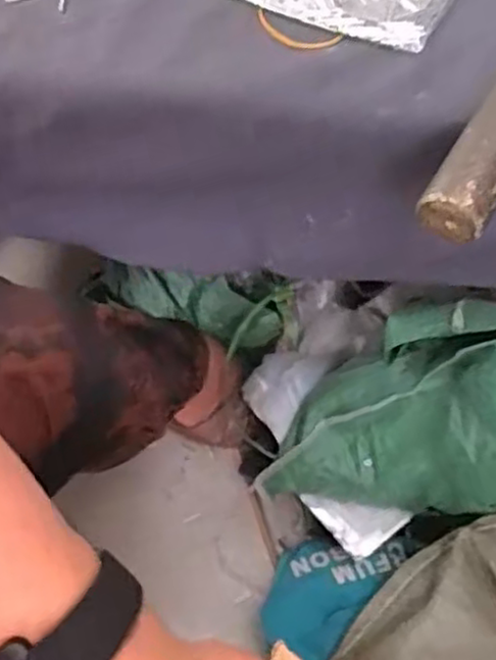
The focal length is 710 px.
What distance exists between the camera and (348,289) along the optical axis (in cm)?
77.7

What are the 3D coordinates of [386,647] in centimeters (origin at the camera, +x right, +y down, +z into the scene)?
(10.2, 23.2, 55.7)

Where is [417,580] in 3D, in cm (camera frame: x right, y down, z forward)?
(13.1, 19.1, 57.7)

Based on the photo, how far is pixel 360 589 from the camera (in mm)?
612

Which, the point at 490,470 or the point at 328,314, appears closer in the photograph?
the point at 490,470

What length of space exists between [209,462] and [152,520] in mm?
87

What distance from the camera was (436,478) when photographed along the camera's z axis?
609 mm

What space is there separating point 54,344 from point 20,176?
0.398 ft

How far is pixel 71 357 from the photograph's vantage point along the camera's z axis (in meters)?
0.351

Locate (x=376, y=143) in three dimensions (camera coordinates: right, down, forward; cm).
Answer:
(6.3, -9.3, 34.7)

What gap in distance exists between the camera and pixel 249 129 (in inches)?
13.67

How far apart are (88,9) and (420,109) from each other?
18.1cm

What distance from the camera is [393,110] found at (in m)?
0.335

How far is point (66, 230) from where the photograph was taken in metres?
0.449

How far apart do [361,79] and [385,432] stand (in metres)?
0.320

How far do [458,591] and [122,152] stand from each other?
40.6 centimetres

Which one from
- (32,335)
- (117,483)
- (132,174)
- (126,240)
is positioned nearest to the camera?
(32,335)

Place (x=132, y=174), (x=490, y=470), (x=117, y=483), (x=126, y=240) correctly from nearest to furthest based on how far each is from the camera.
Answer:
(x=132, y=174)
(x=126, y=240)
(x=490, y=470)
(x=117, y=483)

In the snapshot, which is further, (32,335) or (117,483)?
(117,483)

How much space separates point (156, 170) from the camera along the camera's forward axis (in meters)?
0.389

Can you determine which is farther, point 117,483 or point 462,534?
point 117,483

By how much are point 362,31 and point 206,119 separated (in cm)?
9.3

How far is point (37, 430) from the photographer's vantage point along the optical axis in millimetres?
339
